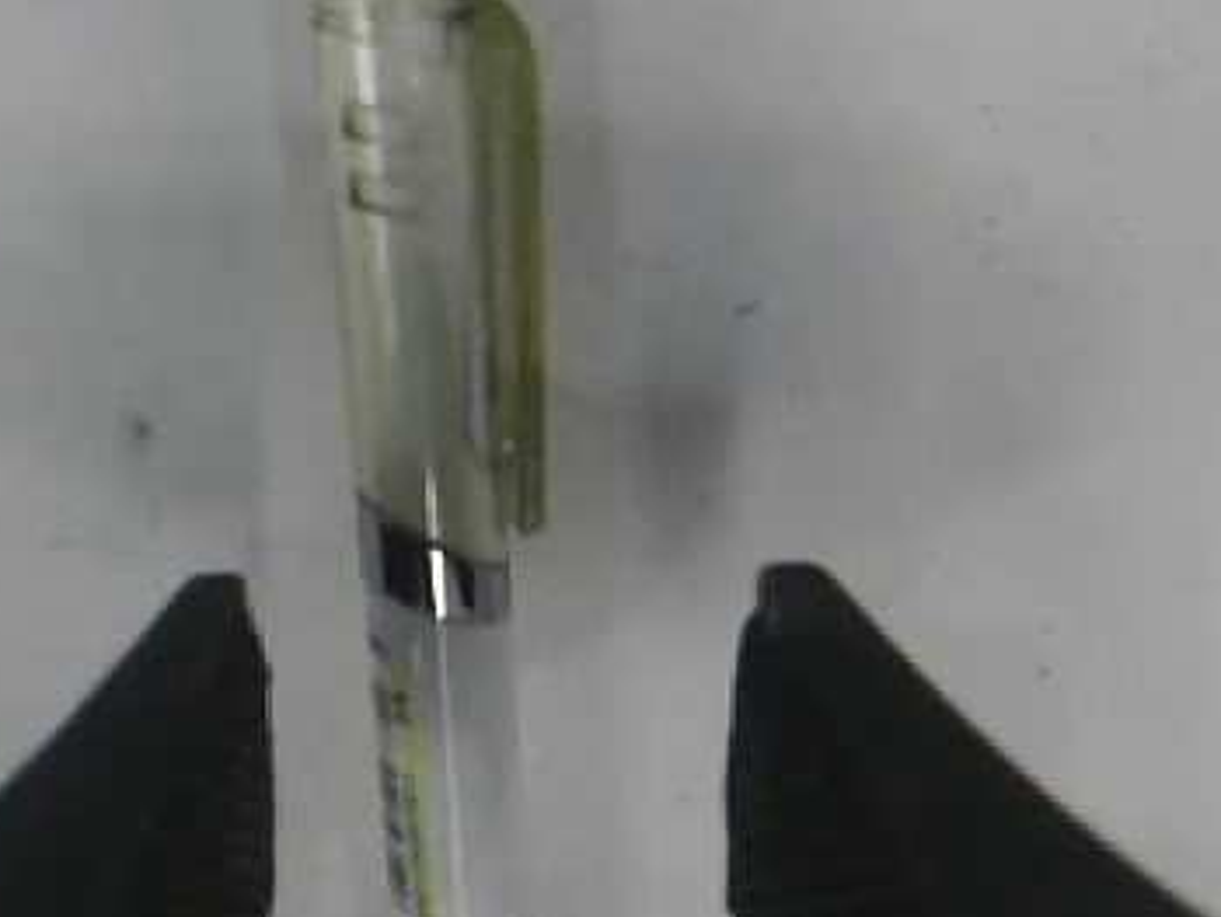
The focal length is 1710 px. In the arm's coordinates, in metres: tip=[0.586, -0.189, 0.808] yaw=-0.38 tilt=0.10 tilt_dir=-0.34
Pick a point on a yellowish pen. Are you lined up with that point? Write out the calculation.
Yellowish pen: at (427, 538)
Spot straight below the gripper: (478, 552)
Gap right in the image: about -0.004 m
Gap up in the image: about 0.002 m
Image right, in the arm's axes = (cos(yaw), sin(yaw)) = (cos(-0.38), sin(-0.38)) = (0.929, -0.371)
Image up, in the arm's axes = (-sin(yaw), cos(yaw)) = (0.371, 0.929)
Move = gap right * image right + gap up * image up = -0.004 * (0.929, -0.371) + 0.002 * (0.371, 0.929) = (-0.003, 0.003) m
Goal = tip + move = (0.586, -0.189) + (-0.003, 0.003) = (0.583, -0.186) m
Length of the move = sqrt((-0.003)^2 + 0.003^2) = 0.004 m
Lined up (within 0.02 m)? 0.004 < 0.02, so yes
